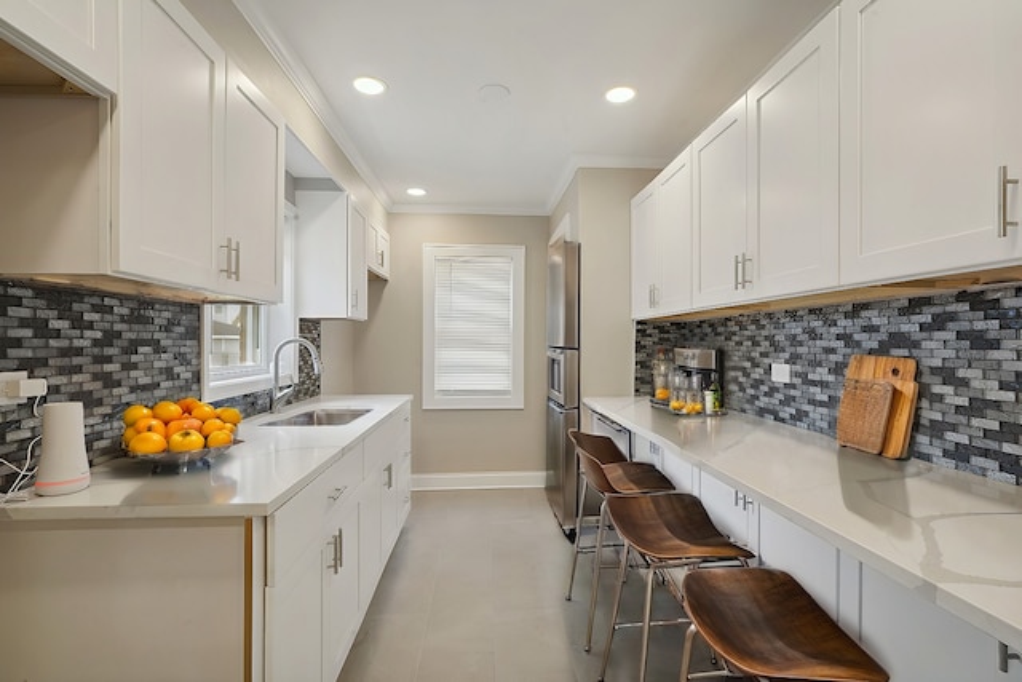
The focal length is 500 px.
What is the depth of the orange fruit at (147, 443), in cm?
134.1
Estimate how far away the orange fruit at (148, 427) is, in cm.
138.8
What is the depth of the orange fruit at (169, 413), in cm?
146.4
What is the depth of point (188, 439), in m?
1.402
